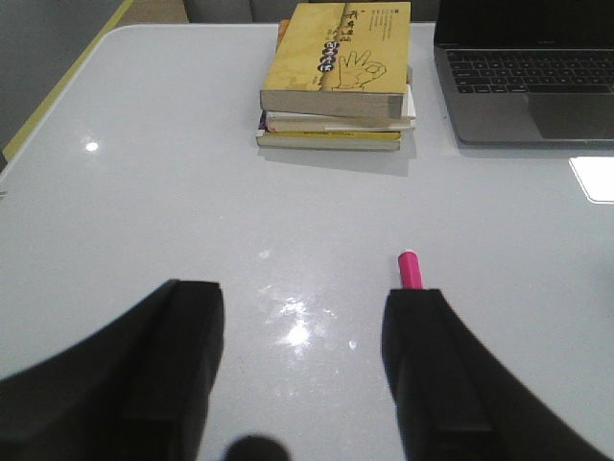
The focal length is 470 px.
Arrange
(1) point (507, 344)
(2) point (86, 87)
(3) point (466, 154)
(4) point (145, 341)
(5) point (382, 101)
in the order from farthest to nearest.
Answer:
1. (2) point (86, 87)
2. (3) point (466, 154)
3. (5) point (382, 101)
4. (1) point (507, 344)
5. (4) point (145, 341)

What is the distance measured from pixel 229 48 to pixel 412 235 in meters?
0.412

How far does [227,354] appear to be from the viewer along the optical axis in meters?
0.345

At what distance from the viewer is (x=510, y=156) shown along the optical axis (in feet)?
1.619

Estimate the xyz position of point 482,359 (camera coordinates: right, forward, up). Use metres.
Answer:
(0.033, 0.089, -0.028)

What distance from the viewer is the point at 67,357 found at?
7.8 centimetres

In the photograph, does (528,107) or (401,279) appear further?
(528,107)

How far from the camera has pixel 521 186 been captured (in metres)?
0.461

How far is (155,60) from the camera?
2.152ft

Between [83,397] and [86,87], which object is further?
[86,87]

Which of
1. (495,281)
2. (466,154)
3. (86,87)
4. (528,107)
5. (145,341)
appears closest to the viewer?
(145,341)

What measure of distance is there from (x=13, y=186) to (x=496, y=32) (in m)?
0.605

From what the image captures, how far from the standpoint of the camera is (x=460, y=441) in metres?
0.072

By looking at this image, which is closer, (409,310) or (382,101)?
(409,310)

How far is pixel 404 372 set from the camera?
0.302ft

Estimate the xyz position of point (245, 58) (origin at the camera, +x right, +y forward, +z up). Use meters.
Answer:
(-0.087, 0.656, 0.210)

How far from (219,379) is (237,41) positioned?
1.672 feet

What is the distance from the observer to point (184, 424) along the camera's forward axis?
3.08 inches

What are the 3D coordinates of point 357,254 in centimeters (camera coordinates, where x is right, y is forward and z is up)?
(4.3, 40.8, -4.0)

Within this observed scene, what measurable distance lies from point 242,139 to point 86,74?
267 millimetres

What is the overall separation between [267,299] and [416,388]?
0.302 metres

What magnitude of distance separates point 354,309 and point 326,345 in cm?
3.7

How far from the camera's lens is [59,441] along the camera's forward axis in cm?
6.3
